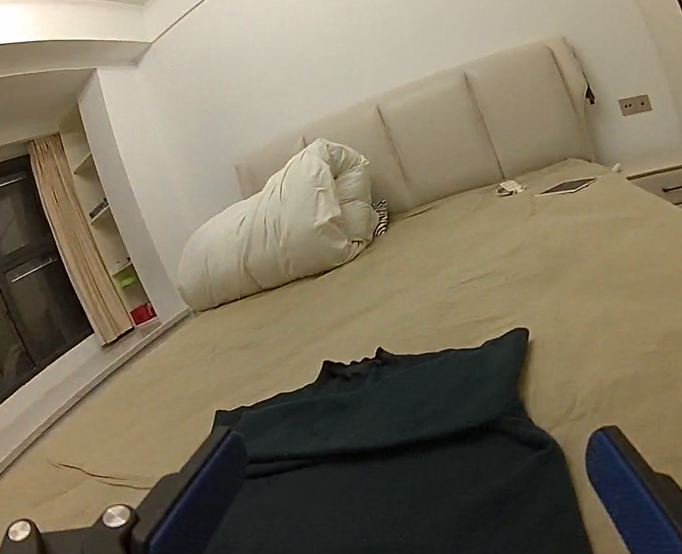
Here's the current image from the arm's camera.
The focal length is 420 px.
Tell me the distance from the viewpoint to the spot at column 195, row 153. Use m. 2.58 m
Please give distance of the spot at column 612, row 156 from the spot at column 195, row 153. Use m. 2.53 m
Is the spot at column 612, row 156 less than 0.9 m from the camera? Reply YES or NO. NO
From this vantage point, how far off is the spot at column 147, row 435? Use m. 0.78 m
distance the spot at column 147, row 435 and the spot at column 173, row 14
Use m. 2.77 m
